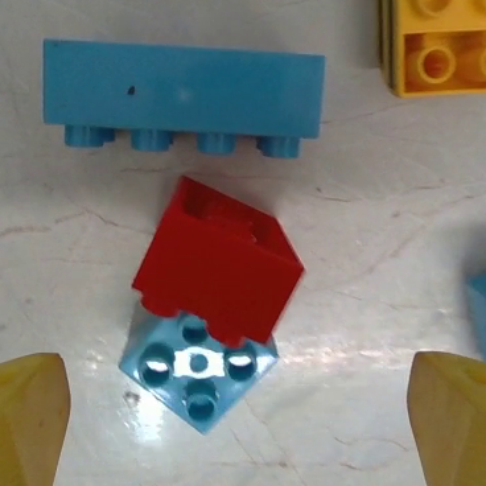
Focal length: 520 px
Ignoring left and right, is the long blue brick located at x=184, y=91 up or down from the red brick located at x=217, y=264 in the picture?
up
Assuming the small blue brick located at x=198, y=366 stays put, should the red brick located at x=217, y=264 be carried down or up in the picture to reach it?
down
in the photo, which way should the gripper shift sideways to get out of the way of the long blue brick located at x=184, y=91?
right
